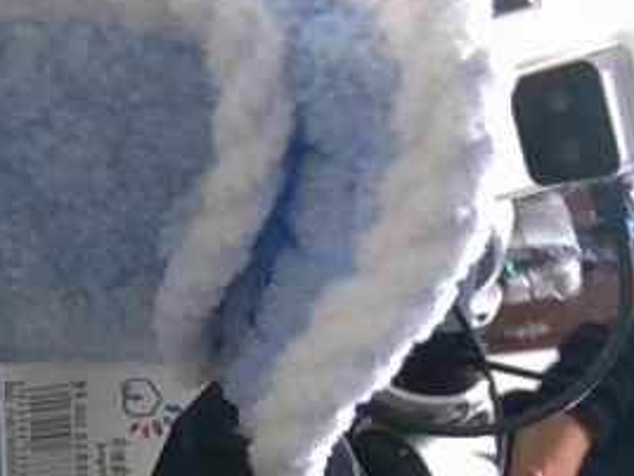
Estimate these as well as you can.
Say the depth of the white label at 86,436. I need it in inches. Number only.
Answer: 4.8
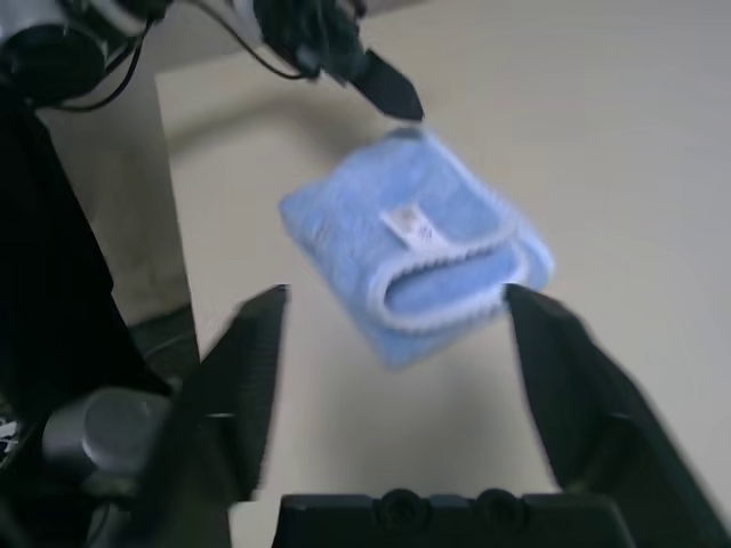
Say the depth of the point at 332,521. I need it in inches. Number only.
Answer: 2.6
